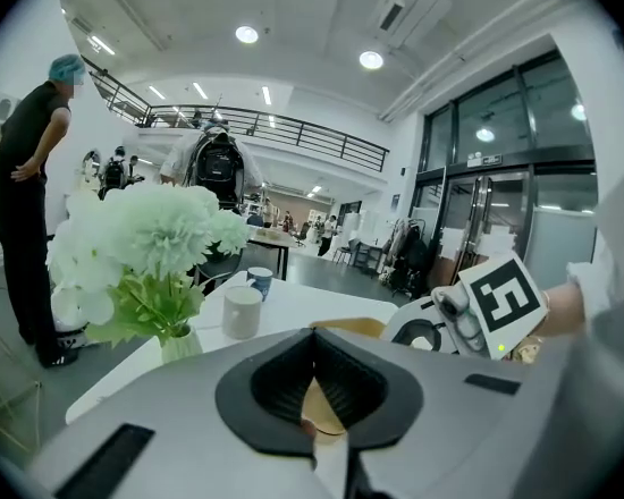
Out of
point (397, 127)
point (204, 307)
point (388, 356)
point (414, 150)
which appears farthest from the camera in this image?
point (397, 127)

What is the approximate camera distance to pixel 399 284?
308.8cm

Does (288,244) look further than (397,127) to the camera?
No

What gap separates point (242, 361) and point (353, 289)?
290.1 centimetres

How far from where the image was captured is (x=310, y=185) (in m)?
4.893

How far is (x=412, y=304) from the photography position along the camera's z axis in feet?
0.609

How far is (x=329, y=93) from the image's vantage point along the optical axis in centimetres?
353.8

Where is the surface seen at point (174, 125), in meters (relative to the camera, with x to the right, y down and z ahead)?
(-3.742, -3.354, 3.206)

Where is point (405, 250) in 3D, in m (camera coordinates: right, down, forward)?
(1.732, 0.016, 2.937)

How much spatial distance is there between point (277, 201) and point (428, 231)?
4086 mm

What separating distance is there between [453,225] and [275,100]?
197.91 inches

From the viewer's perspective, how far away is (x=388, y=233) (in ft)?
12.431

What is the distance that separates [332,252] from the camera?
4.819 meters

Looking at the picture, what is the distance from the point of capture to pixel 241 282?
22.59 inches

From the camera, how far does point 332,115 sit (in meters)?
3.772

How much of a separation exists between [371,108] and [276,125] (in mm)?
2651

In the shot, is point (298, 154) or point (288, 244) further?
point (298, 154)

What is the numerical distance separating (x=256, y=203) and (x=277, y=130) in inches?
75.34

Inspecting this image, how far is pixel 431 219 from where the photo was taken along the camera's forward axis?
2888 mm

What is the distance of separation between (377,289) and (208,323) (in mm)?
3153

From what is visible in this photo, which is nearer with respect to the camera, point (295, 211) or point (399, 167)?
point (399, 167)

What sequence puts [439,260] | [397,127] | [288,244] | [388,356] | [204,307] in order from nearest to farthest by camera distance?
[388,356] → [204,307] → [288,244] → [439,260] → [397,127]

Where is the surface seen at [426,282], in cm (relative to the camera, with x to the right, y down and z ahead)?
(214.0, 63.9, 284.6)
